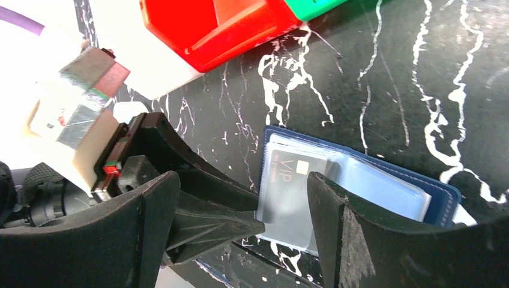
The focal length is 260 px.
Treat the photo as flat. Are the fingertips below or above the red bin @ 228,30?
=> below
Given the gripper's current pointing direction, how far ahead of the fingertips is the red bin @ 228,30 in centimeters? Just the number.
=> 11.8
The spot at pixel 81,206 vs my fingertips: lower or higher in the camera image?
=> lower
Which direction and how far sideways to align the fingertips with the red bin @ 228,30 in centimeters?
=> left 1.1
